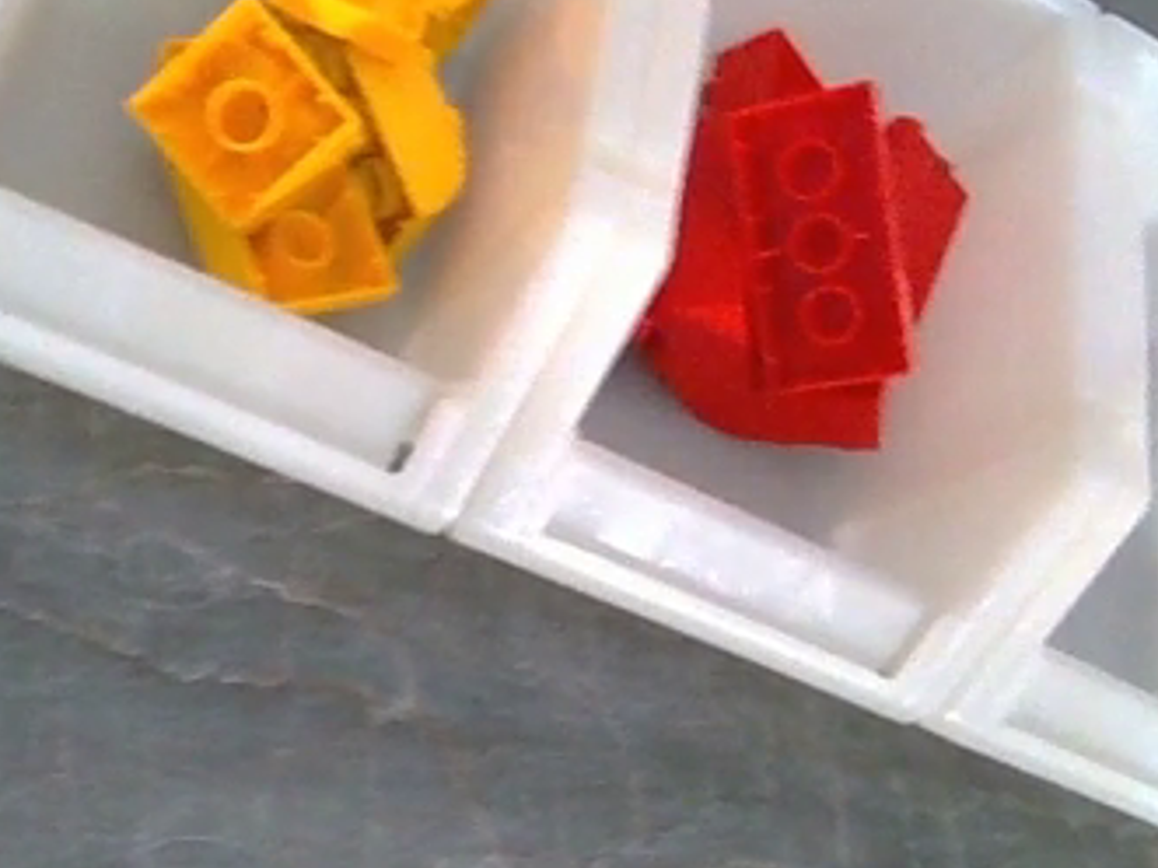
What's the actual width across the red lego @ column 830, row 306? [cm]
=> around 3.0 centimeters
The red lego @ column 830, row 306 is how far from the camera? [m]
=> around 0.307 meters
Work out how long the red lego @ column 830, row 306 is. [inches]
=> around 2.5 inches
